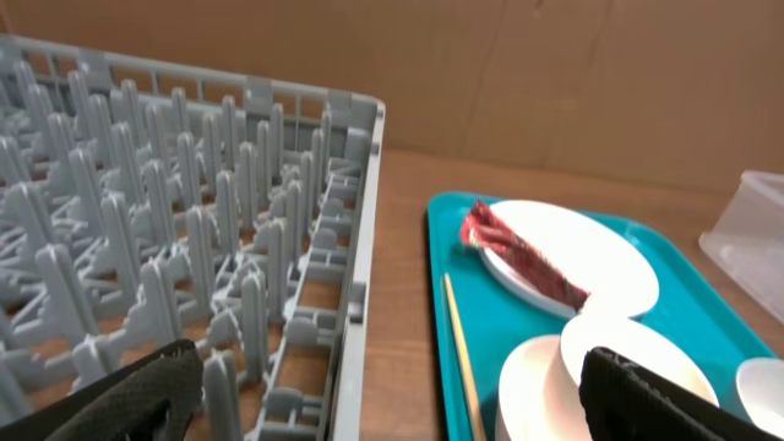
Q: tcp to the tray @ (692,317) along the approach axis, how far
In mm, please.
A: The tray @ (692,317): 239 mm.
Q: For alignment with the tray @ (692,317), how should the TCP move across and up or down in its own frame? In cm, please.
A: Go 29.7 cm right and 18.6 cm down.
